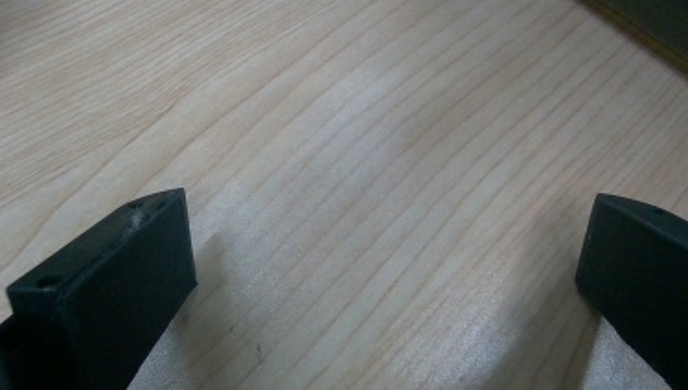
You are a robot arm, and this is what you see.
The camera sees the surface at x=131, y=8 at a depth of 0.135 metres.
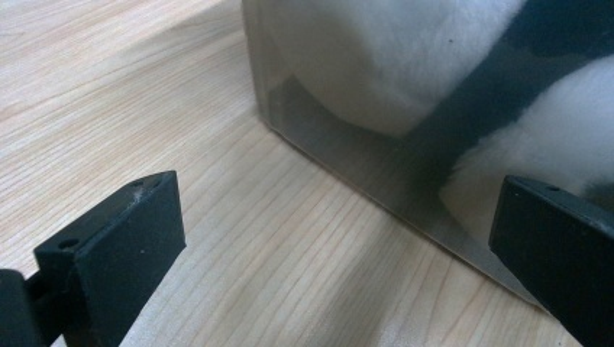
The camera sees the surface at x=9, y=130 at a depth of 0.155 metres.
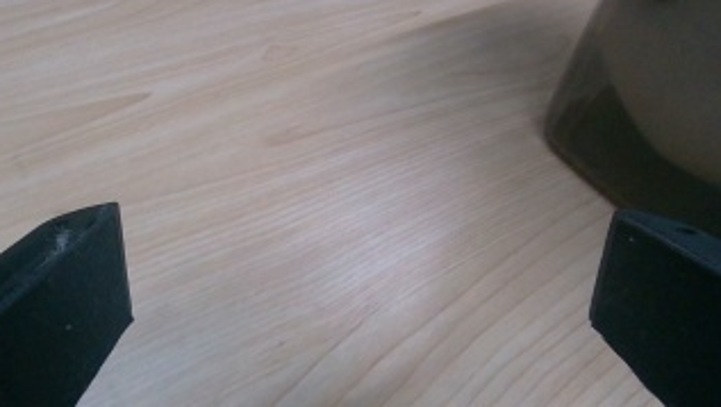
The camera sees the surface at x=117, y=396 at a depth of 0.145 metres.
